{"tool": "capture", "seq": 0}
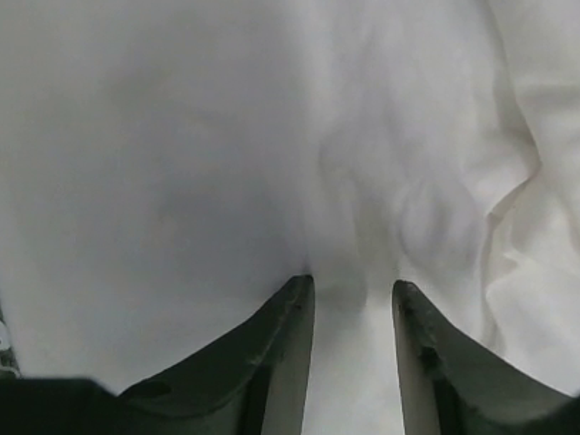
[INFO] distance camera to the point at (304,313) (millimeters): 125
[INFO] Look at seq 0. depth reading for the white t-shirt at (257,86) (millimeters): 128
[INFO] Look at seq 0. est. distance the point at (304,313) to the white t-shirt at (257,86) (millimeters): 52
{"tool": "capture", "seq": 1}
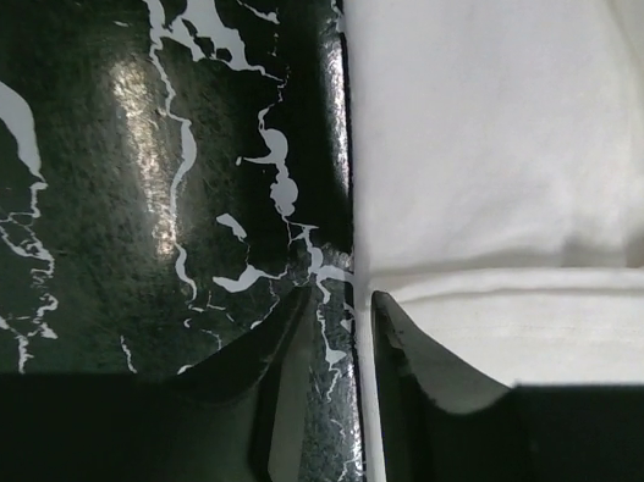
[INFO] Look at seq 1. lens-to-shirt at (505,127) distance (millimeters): 145
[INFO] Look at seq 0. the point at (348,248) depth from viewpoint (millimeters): 148
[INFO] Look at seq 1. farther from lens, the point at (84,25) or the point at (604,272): point at (604,272)
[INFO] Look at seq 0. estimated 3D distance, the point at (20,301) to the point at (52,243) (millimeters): 17
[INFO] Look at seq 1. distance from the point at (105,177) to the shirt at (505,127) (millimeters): 121
